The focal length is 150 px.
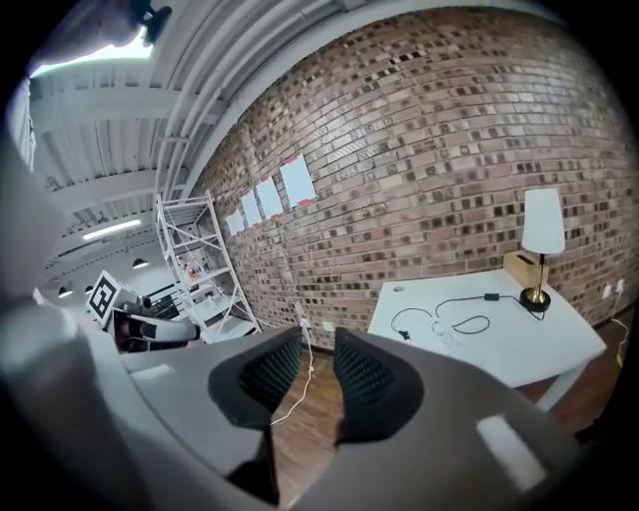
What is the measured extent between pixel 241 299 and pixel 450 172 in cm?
221.3

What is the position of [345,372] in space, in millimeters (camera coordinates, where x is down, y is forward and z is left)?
(84, 88, -19)

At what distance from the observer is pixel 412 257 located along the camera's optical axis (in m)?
0.719

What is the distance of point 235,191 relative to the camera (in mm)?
1296

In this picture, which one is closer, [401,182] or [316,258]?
[401,182]

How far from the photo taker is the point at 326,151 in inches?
30.52

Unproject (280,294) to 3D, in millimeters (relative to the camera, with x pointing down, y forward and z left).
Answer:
(400, 1373, 368)

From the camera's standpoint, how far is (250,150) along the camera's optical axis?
1062mm

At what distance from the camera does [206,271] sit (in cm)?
178.4

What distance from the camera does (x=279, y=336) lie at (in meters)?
0.090

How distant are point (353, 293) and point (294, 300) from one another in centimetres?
58.2

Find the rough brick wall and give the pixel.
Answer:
[449,131]

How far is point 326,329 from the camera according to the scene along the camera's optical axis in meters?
1.193

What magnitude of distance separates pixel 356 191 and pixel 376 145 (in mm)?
262

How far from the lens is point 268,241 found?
4.065 feet

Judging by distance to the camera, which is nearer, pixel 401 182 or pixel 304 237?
pixel 401 182

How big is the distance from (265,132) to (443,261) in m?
1.458

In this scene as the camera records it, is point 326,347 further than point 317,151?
Yes
